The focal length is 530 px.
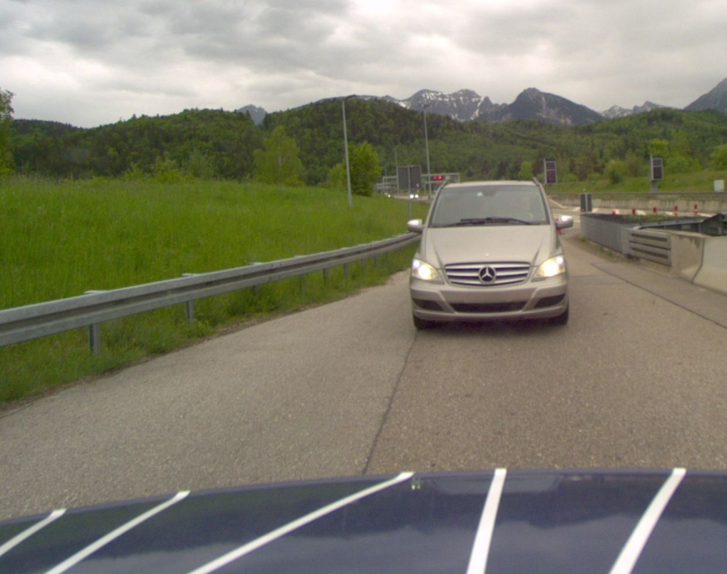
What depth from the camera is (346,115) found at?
27.2m

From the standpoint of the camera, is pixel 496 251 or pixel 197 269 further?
pixel 197 269

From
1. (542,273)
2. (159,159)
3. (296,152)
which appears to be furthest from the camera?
(296,152)

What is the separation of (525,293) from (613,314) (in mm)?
2282

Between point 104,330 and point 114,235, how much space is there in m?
5.99

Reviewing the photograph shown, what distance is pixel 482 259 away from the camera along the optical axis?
5812 mm

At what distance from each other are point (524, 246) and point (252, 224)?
1085 cm

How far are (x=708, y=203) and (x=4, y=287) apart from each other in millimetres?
34598

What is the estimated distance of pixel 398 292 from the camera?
1043 cm

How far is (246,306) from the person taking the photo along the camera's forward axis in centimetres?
868

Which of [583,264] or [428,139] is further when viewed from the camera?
[428,139]

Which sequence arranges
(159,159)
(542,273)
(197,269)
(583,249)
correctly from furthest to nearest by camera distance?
(159,159) > (583,249) > (197,269) > (542,273)

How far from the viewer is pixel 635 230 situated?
12434mm

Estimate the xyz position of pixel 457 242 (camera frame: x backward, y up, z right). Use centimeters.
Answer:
(-626, 51, 117)

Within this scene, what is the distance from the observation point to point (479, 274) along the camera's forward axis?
5685mm

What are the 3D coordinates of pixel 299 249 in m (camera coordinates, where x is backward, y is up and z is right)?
(-14.75, 1.02, -1.45)

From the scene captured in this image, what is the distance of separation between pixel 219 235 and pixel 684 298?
9.86 metres

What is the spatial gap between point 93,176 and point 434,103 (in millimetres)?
27823

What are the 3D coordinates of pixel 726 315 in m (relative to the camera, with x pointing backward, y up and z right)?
(-6.37, -0.48, 4.92)

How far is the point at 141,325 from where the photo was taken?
21.8 feet

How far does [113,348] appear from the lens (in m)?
6.78

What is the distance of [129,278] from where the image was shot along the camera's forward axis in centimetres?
986

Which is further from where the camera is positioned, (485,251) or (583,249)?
(583,249)
